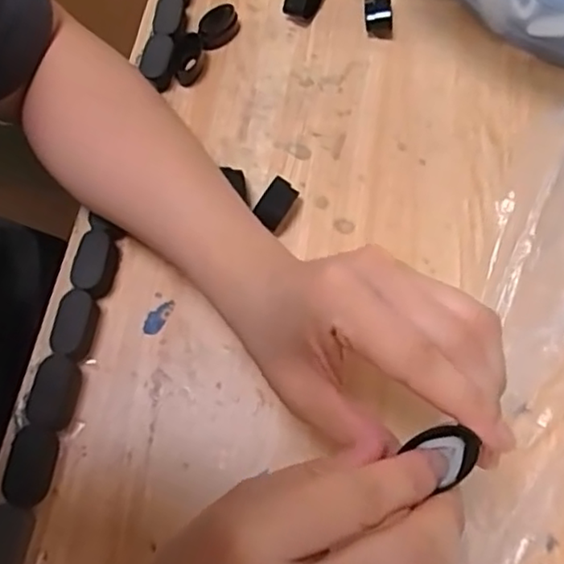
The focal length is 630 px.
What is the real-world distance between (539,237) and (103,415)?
0.261 m

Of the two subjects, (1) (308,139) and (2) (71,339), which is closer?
(2) (71,339)

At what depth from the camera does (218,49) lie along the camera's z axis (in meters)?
0.443

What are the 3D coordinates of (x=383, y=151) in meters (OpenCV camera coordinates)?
(0.065, -0.084, 0.404)

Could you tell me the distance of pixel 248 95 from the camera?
16.73 inches

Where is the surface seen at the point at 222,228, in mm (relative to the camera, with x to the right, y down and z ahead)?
(-29, -26, 301)

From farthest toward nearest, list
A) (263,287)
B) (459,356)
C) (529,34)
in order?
(529,34) > (263,287) > (459,356)

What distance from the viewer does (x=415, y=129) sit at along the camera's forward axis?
40.9cm

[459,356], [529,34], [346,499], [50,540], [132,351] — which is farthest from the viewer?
[529,34]

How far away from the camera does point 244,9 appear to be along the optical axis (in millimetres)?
452

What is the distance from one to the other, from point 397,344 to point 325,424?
49 millimetres

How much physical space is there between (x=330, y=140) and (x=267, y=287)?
0.179 metres

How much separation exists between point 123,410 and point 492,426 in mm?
202

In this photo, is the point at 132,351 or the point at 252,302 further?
the point at 132,351

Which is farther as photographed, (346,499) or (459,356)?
(459,356)

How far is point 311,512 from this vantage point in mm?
195

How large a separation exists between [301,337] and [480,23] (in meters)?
0.307

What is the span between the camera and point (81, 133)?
34.4cm

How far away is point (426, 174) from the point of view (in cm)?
40.2

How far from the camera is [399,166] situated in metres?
0.404

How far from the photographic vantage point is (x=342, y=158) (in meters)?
0.403

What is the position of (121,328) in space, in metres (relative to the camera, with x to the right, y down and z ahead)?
(-0.093, 0.027, 0.365)

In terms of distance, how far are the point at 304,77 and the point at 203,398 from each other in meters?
0.228
